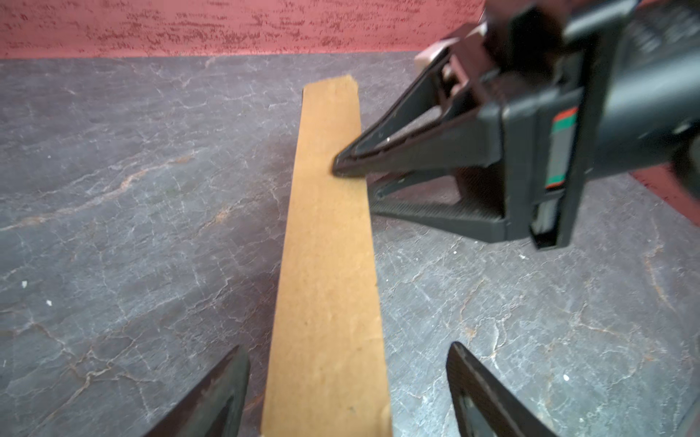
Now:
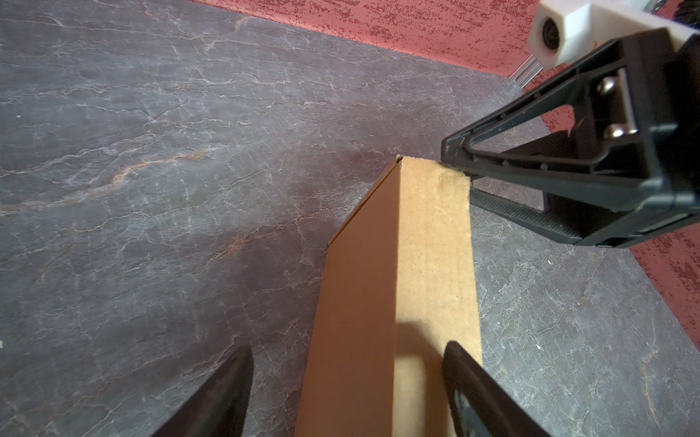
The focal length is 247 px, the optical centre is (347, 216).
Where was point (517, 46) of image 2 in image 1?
[460, 20]
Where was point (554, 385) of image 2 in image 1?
[544, 285]
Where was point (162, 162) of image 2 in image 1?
[156, 167]
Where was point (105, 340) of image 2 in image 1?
[125, 293]
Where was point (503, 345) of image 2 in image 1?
[483, 259]
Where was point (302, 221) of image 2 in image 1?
[277, 190]
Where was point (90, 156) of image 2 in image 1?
[103, 173]
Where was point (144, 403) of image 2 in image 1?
[159, 332]
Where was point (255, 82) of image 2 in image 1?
[225, 100]
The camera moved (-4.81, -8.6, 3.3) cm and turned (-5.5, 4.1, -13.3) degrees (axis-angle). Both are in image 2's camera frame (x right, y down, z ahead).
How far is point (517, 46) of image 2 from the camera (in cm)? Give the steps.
Same point in image 1: (460, 20)
Lens distortion: small, but non-square pixels can throw off triangulation
Depth by eye: about 60.7 cm
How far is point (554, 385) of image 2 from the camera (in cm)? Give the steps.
Same point in image 1: (544, 285)
Lens distortion: small, but non-square pixels can throw off triangulation
Depth by eye: about 28.9 cm
